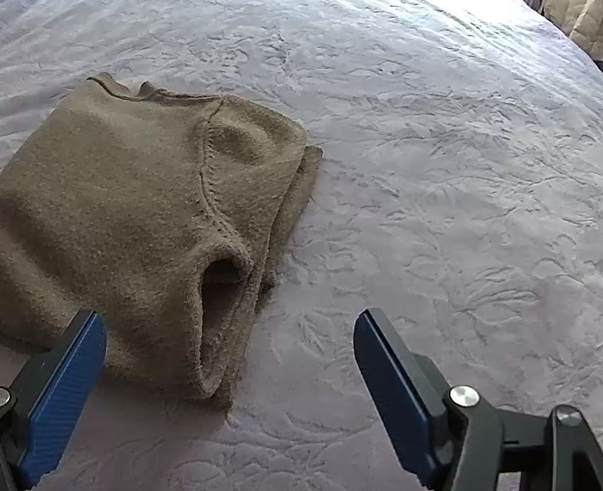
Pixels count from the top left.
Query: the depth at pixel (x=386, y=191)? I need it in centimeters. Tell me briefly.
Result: Measured from the camera, pixel (x=386, y=191) is 33.4 cm away.
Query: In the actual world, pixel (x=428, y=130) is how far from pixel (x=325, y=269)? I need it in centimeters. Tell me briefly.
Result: Straight-line distance, pixel (x=428, y=130) to pixel (x=325, y=269): 23.4 cm.
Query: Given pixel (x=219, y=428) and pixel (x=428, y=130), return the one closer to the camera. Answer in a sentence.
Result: Of the two, pixel (x=219, y=428) and pixel (x=428, y=130), the one nearest the camera is pixel (x=219, y=428).
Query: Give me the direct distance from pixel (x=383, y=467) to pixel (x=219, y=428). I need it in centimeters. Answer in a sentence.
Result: Measured point to point, pixel (x=383, y=467) and pixel (x=219, y=428) are 9.0 cm apart.
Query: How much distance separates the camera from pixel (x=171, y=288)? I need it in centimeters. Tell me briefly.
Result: Pixel (x=171, y=288) has a depth from the camera of 18.4 cm.
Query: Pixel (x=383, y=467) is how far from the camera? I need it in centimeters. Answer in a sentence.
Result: Seen from the camera, pixel (x=383, y=467) lies at a depth of 18.8 cm.
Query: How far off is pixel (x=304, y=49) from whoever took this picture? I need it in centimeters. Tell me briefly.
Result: Along the camera's viewing axis, pixel (x=304, y=49) is 50.0 cm out.
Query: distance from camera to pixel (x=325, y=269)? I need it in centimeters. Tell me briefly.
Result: The image puts pixel (x=325, y=269) at a depth of 26.9 cm.
